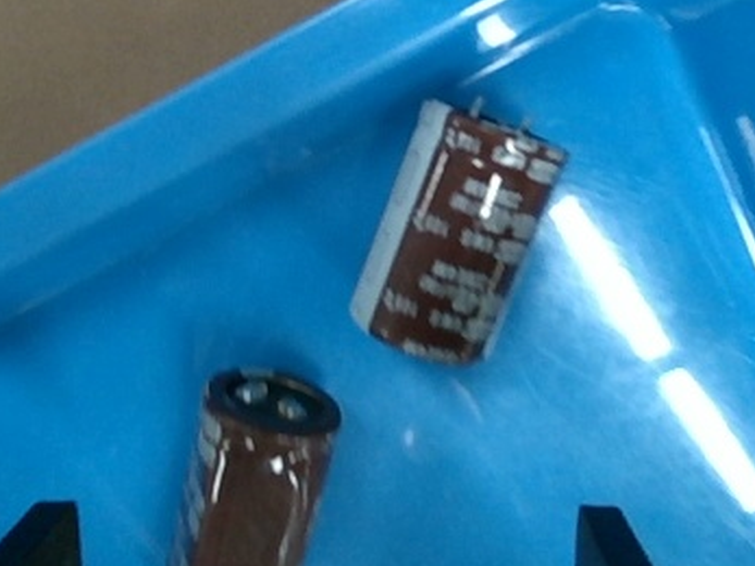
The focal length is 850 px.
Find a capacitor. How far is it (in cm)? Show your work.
Pixel: (246, 521)
Endpoints: (179, 514), (306, 543)
Size in the image = √((306 − 179)² + (543 − 514)²) = 130 px
Real size ≈ 2.7 cm
Distance from the camera = focal length × real size / size in the image = 850 × 2.7 / 130 = 17.7 cm
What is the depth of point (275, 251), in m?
0.181
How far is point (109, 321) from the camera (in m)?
0.184
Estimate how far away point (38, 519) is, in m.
0.141
